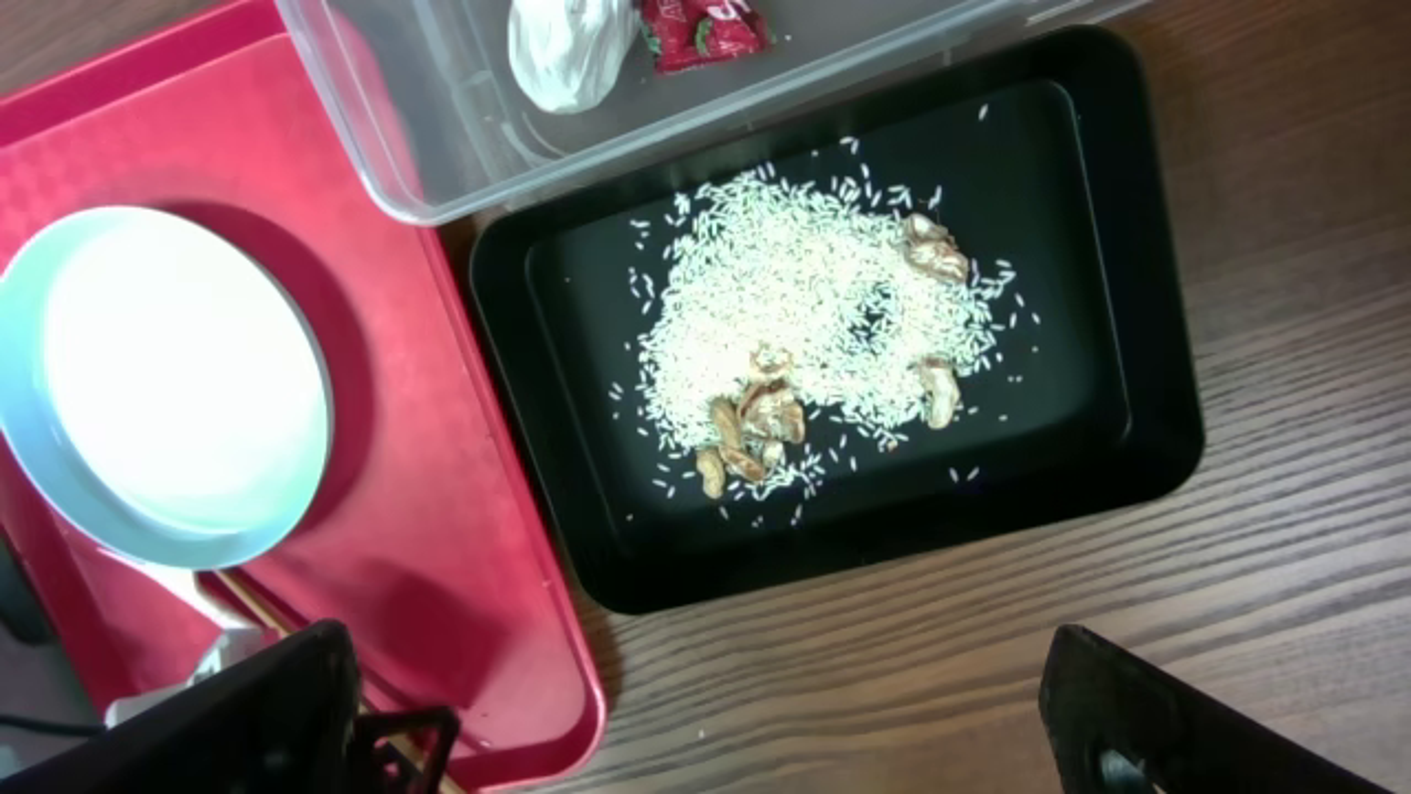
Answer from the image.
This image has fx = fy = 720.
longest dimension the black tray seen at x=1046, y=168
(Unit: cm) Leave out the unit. 27.9
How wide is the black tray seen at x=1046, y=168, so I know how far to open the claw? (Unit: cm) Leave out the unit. 19.7
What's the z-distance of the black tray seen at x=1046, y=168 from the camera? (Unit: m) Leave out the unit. 0.299
